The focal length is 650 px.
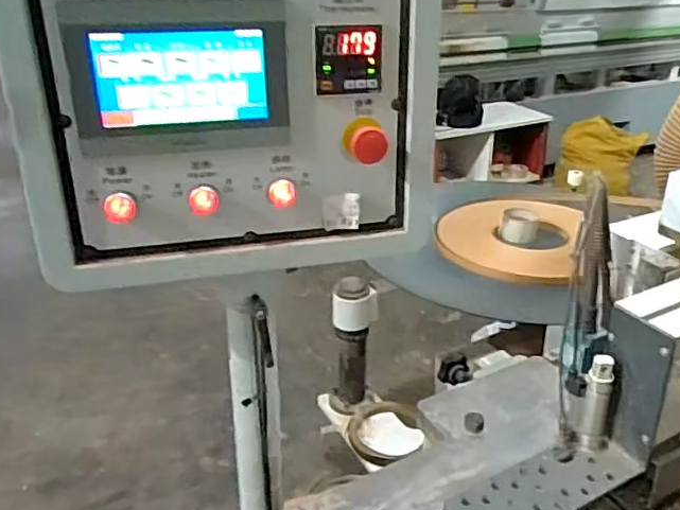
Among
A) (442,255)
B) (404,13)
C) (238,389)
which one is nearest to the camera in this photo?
(404,13)

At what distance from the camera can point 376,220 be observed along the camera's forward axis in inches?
29.11

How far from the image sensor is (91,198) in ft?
2.145

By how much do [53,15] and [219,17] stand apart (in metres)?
0.143

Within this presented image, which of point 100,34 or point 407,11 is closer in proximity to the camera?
point 100,34

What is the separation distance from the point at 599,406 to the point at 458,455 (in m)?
0.199

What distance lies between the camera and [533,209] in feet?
4.954

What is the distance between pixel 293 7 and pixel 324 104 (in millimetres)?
102

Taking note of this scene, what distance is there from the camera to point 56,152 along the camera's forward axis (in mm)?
634

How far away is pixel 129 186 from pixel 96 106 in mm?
85

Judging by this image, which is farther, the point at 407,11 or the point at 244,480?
the point at 244,480

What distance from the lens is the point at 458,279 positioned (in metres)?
1.429

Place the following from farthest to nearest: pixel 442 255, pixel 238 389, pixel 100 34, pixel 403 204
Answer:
pixel 442 255, pixel 238 389, pixel 403 204, pixel 100 34

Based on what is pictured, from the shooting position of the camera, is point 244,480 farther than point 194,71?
Yes

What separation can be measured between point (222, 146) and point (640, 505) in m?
0.640

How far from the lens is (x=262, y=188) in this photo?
69.3cm

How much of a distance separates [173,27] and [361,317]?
86.6 cm

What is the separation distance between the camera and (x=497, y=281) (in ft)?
4.665

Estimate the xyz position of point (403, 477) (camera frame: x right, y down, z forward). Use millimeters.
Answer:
(79, 271, 812)

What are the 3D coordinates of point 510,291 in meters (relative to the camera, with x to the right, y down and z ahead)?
(0.374, 0.078, 1.415)

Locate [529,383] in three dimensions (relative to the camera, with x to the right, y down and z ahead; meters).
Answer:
(0.284, 0.191, 0.973)

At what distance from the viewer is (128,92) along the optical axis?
623 mm

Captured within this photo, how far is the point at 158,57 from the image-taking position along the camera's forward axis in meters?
0.615
